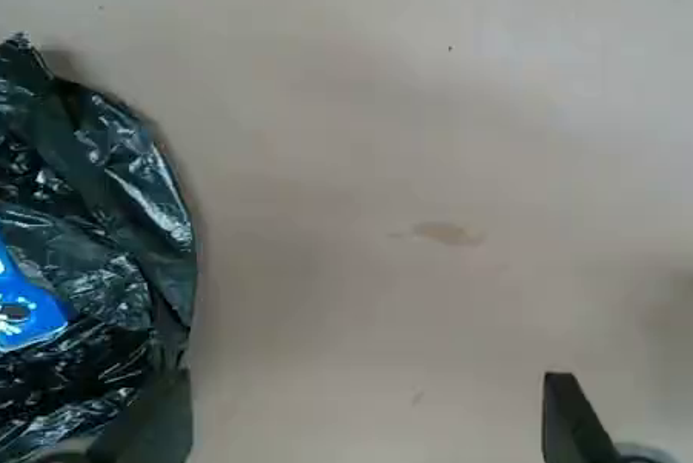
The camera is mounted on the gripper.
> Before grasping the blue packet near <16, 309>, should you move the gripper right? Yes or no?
no
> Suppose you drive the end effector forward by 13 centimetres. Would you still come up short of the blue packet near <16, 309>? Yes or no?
yes
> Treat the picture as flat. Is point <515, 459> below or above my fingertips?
below
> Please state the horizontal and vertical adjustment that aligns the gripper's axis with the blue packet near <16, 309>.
left: 29.5 centimetres; down: 8.2 centimetres
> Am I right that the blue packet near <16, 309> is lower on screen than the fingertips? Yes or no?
no
